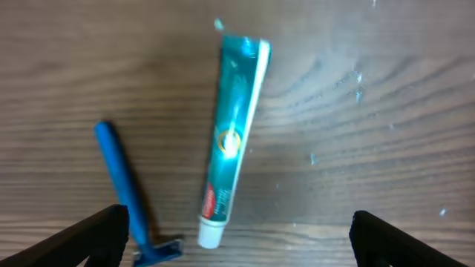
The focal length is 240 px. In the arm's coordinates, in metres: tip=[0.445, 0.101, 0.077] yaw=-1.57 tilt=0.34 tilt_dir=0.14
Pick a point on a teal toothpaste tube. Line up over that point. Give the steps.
Teal toothpaste tube: pixel (234, 137)
Where the gripper would land: (242, 170)
Offset right in the picture ≈ -0.006 m
Offset up in the picture ≈ 0.024 m
Picture right, in the arm's axes = (cos(yaw), sin(yaw)) = (cos(-1.57), sin(-1.57)) = (0.001, -1.000)
Picture up, in the arm's axes = (-sin(yaw), cos(yaw)) = (1.000, 0.001)
Move = offset right × picture right + offset up × picture up = -0.006 × (0.001, -1.000) + 0.024 × (1.000, 0.001) = (0.024, 0.006) m
Goal = tip + move = (0.445, 0.101) + (0.024, 0.006) = (0.469, 0.107) m
Distance to move = √(0.024² + 0.006²) = 0.025 m
Lined up already (within 0.02 m)? 0.025 ≥ 0.02, so no
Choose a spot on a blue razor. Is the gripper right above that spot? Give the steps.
Blue razor: pixel (127, 188)
Where the gripper would land: (242, 170)
Offset right in the picture ≈ -0.083 m
Offset up in the picture ≈ -0.015 m
Picture right, in the arm's axes = (cos(yaw), sin(yaw)) = (cos(-1.57), sin(-1.57)) = (0.001, -1.000)
Picture up, in the arm's axes = (-sin(yaw), cos(yaw)) = (1.000, 0.001)
Move = offset right × picture right + offset up × picture up = -0.083 × (0.001, -1.000) + (-0.015) × (1.000, 0.001) = (-0.015, 0.083) m
Goal = tip + move = (0.445, 0.101) + (-0.015, 0.083) = (0.430, 0.184) m
Distance to move = √((-0.015)² + 0.083²) = 0.084 m
Lined up (within 0.02 m)? 0.084 ≥ 0.02, so no
